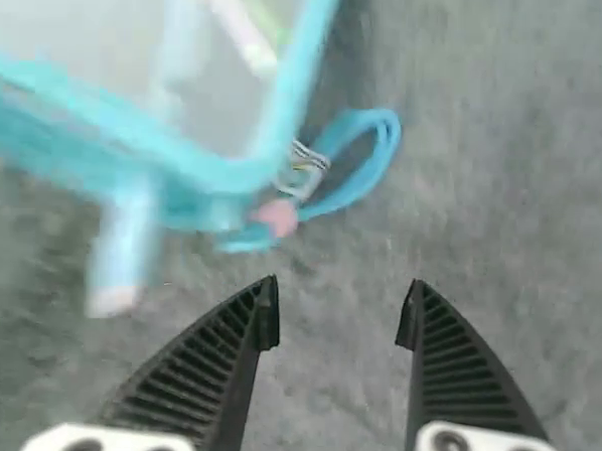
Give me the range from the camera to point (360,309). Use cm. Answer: 24.5 centimetres
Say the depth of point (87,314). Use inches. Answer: 9.2 inches
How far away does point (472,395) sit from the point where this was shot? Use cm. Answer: 8.8 centimetres
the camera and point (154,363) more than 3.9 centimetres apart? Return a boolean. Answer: true
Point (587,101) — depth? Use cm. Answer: 26.2 centimetres
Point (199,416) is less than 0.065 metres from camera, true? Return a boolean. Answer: false
